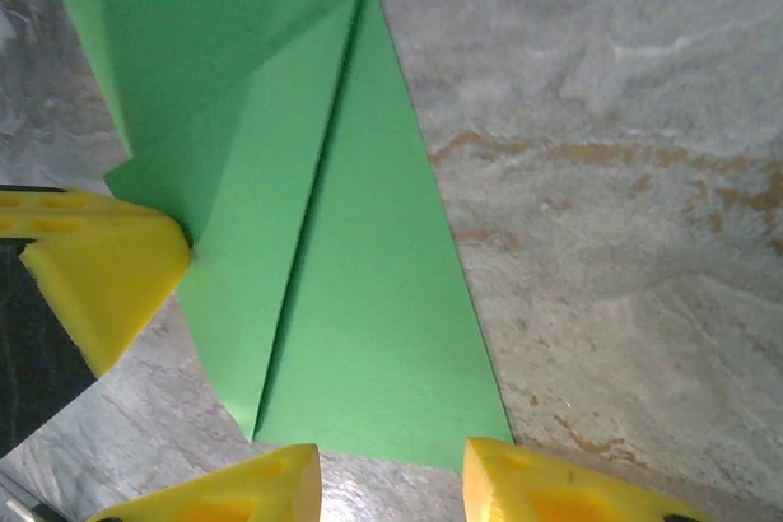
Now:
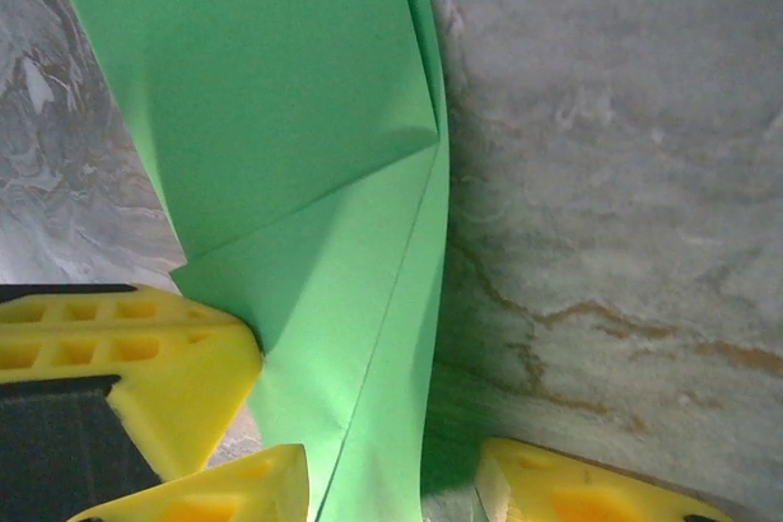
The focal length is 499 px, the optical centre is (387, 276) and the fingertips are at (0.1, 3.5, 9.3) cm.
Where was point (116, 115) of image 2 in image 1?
[73, 38]
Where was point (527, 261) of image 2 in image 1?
[417, 105]
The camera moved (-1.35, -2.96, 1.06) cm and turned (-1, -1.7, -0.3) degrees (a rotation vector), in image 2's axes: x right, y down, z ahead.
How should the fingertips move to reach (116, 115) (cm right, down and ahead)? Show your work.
In image 1: (73, 38)
Lens distortion: small
With the camera's turn undone = (73, 38) rotated by (1, 1.7, 0.3) degrees = (92, 30)
Disparity in y = 30 - 115 = -85 px
Pixels from centre = 30 - 276 = -246 px
Depth = (focal length * move down - pixels from centre * move ahead) / disparity = (499 * (-2.96) - (-246) * 1.06) / (-85) = (-1477.04 - (-260.76)) / (-85) = -1216.28 / (-85) = 14.3 cm
Right of the camera = (x - centre x) * depth / focal length = (116 - 387) * 14.3 / 499 = -7.8 cm
Down from the camera = (y - centre y) * depth / focal length = (115 - 276) * 14.3 / 499 = -4.6 cm
From the fingertips = (right, down, depth) - fingertips = (-7.8, -4.6, 14.3) - (0.1, 3.5, 9.3) = (-7.9, -8.1, 5.0) cm
Between the fingers? no
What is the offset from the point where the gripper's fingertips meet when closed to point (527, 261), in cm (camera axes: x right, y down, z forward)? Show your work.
In image 1: (417, 105)
Lens distortion: small
With the camera's turn undone = (417, 105) rotated by (1, 1.7, 0.3) degrees = (433, 95)
Disparity in y = 95 - 261 = -166 px
Pixels from centre = 95 - 276 = -181 px
Depth = (focal length * move down - pixels from centre * move ahead) / disparity = (499 * (-2.96) - (-181) * 1.06) / (-166) = (-1477.04 - (-191.86)) / (-166) = -1285.18 / (-166) = 7.7 cm
Right of the camera = (x - centre x) * depth / focal length = (527 - 387) * 7.7 / 499 = 2.2 cm
Down from the camera = (y - centre y) * depth / focal length = (261 - 276) * 7.7 / 499 = -0.2 cm
From the fingertips = (right, down, depth) - fingertips = (2.2, -0.2, 7.7) - (0.1, 3.5, 9.3) = (2.1, -3.7, -1.6) cm
Between the fingers? no
